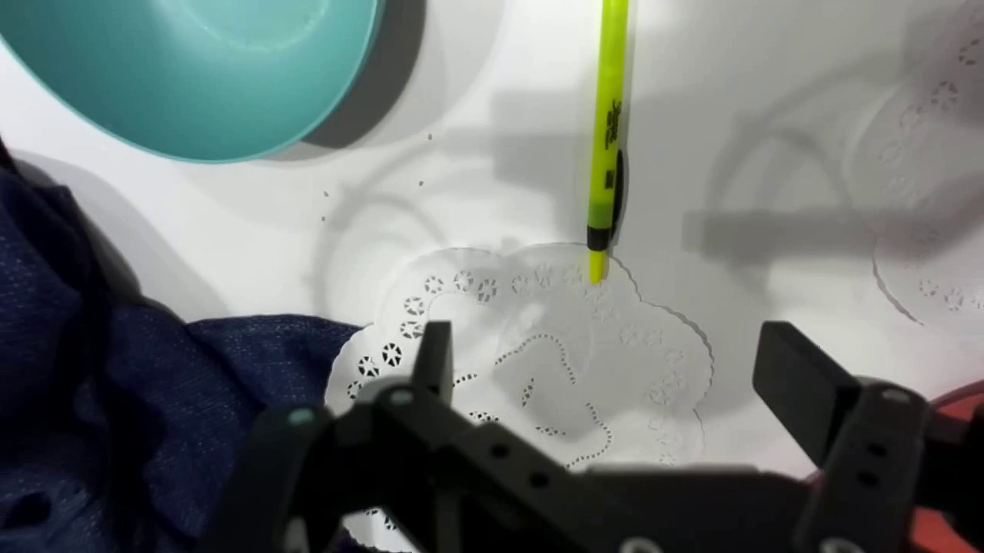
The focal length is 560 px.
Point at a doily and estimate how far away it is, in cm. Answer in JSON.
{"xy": [550, 368], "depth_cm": 35.5}
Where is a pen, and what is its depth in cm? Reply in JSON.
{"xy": [608, 138], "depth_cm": 28.6}
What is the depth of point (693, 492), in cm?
9.0
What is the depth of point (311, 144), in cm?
30.4
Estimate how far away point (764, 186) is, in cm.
29.8
